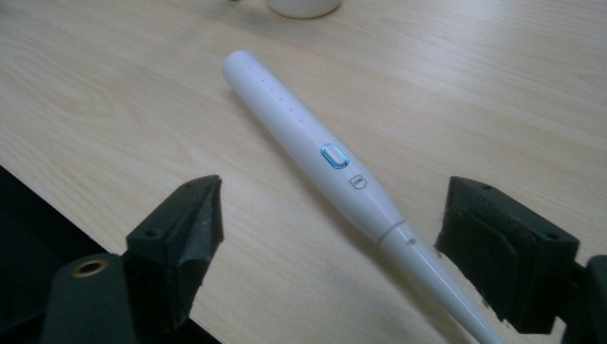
Question: Find out if the spot at (404, 194) is farther than 10 cm from the camera
Return a boolean.
Answer: True

Question: Is the gap between the camera and the spot at (292, 27) smaller than 10 cm? Return a boolean.
Answer: False

Question: Quick one: the spot at (586, 235) or the spot at (214, 66), which is farther out from the camera?
Answer: spot at (214, 66)

Question: Say how far the spot at (586, 235) is from the spot at (47, 188). [cm] Number only.
Answer: 29.1

Question: Camera-to-spot at (361, 311) range? [cm] Number only.
Answer: 13.8

